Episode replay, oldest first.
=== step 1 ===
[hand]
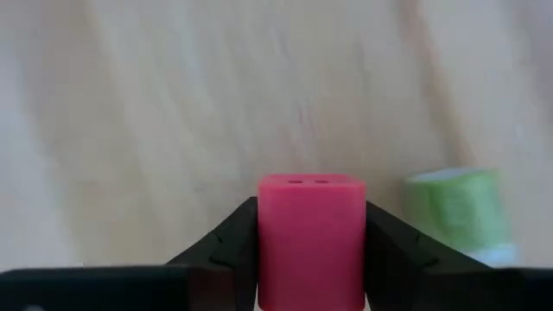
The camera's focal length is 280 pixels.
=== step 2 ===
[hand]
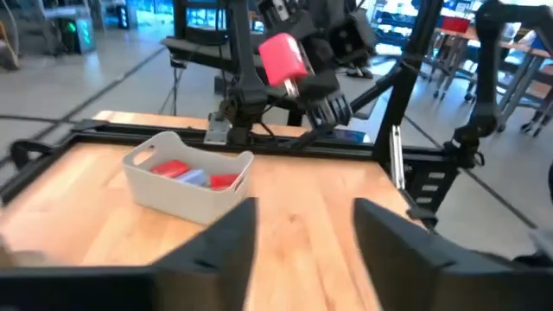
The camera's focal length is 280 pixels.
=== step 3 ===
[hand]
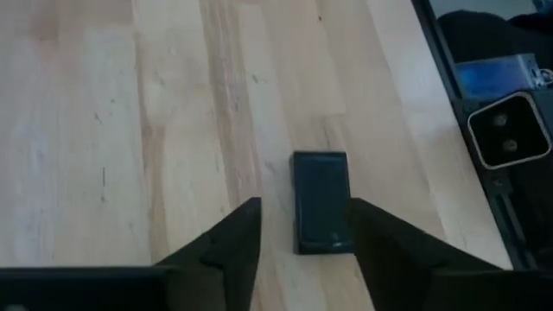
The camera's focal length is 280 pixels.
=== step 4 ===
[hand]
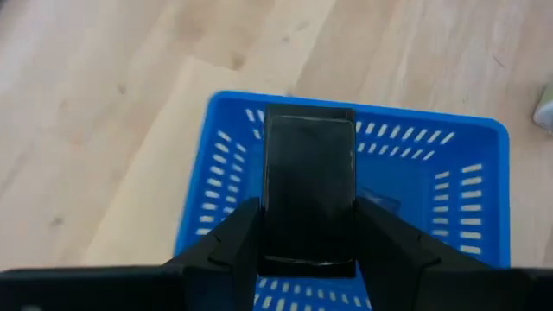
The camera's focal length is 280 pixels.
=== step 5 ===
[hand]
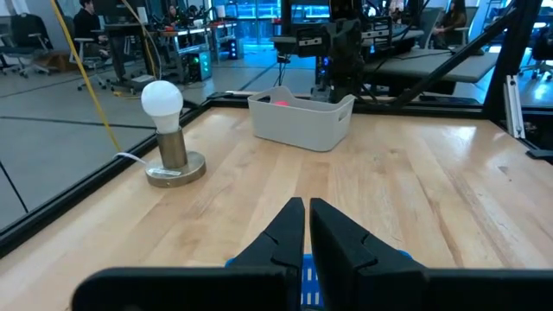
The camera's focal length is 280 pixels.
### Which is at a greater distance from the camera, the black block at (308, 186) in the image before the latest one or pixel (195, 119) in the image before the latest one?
pixel (195, 119) in the image before the latest one

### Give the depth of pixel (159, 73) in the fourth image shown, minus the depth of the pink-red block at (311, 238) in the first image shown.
6.2 inches

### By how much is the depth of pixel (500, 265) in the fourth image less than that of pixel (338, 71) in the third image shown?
3.7 inches

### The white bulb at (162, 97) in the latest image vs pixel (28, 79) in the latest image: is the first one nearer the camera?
yes

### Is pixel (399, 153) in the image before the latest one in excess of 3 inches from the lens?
yes

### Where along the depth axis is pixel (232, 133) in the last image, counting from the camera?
25.0 inches

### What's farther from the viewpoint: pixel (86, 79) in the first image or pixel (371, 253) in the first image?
pixel (86, 79) in the first image

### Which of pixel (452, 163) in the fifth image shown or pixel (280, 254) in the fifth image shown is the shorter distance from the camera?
pixel (280, 254) in the fifth image shown

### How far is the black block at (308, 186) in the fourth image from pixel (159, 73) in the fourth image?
7.8 inches

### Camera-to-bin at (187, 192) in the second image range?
17.0 inches

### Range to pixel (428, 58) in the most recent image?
42.5 inches

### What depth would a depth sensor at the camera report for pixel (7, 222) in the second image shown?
16.4 inches

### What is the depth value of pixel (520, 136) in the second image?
148.8 inches

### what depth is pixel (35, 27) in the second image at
147.4 inches

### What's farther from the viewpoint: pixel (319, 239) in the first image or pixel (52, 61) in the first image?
pixel (52, 61) in the first image

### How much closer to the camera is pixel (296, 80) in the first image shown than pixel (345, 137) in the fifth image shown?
18.4 inches

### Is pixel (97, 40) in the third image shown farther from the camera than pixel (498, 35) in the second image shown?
no

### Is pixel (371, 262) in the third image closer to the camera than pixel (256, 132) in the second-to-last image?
yes

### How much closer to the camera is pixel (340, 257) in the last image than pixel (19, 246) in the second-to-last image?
5.7 inches

